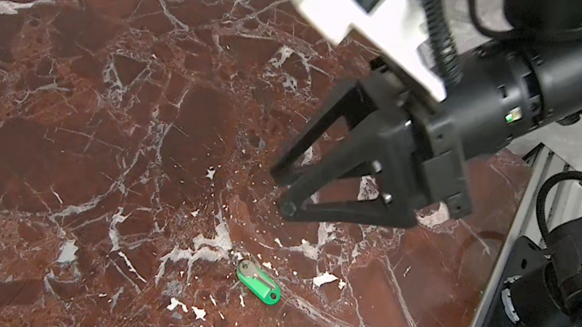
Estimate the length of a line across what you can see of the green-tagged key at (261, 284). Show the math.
True span ~ 5.0 cm
Edge pixels: (238, 263), (278, 299)
Span in pixels = sqrt((278 - 238)**2 + (299 - 263)**2) = 54 px
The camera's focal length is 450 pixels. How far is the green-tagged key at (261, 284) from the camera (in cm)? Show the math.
Depth = focal length * true span / span in pixels = 450 * 5.0 / 54 = 41.7 cm
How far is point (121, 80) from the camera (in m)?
0.510
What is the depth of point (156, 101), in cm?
51.1
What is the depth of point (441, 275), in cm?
51.5
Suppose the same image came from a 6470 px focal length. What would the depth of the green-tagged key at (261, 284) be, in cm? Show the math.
Depth = focal length * true span / span in pixels = 6470 * 5.0 / 54 = 599.1 cm
